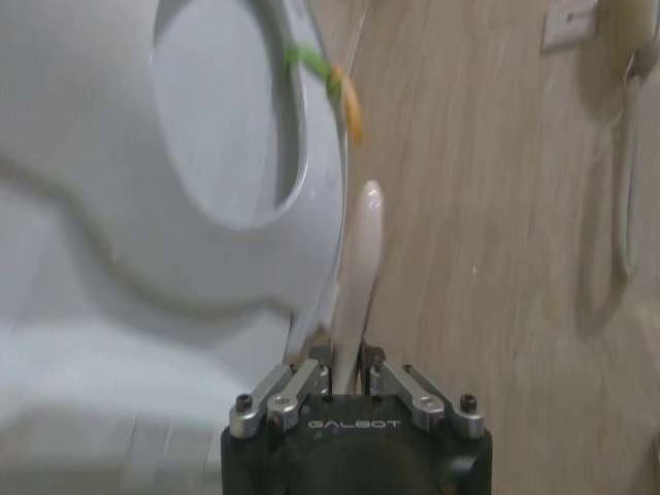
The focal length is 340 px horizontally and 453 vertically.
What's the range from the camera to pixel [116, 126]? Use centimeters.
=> 28.8
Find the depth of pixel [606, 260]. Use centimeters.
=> 54.0
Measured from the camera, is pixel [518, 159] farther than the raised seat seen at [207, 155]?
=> yes
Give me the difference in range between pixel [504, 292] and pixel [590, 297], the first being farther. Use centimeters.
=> 8.3
